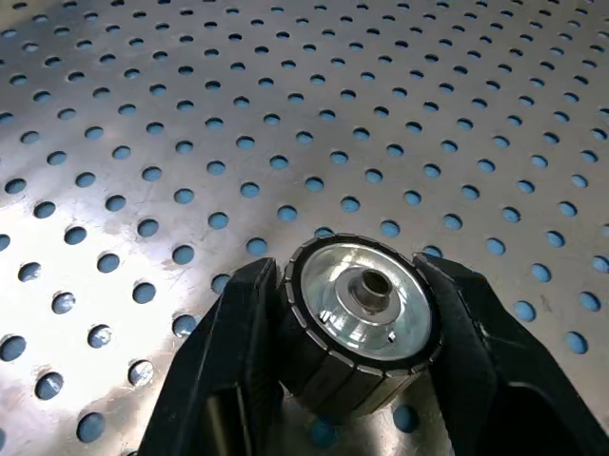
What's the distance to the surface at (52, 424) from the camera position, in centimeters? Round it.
About 9cm
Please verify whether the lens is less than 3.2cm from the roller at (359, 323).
No
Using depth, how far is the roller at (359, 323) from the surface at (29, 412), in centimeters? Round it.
About 8cm
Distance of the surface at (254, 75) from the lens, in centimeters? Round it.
About 16cm
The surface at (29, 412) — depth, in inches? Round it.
About 4in
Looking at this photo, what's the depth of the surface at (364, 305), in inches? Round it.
About 3in
